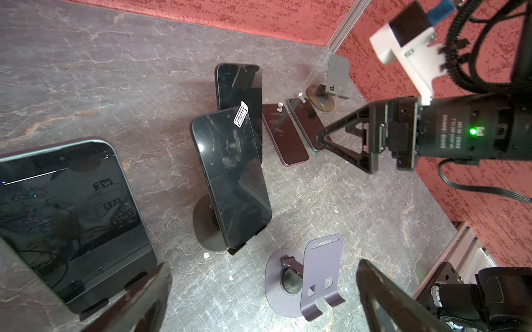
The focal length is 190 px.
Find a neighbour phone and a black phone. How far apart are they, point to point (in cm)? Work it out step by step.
Neighbour phone: at (289, 145), depth ≈ 39.9 cm
Black phone: at (220, 130), depth ≈ 19.8 cm
Difference in the image plane ≈ 9.9 cm
Depth difference = 39.9 − 19.8 = 20.1 cm
Distance = √(difference in the image plane² + depth difference²) = √(9.9² + 20.1²) = 22.4 cm
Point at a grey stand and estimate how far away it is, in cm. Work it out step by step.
Position in the image: (294, 288)
Edges: (265, 277), (338, 277)
Apparent size = 338 − 265 = 73 px
Physical size ≈ 10.1 cm
Depth = focal length × physical size / apparent size = 190 × 10.1 / 73 = 26.3 cm
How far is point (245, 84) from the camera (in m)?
0.259
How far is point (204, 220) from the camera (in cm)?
27.1
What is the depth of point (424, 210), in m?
0.503
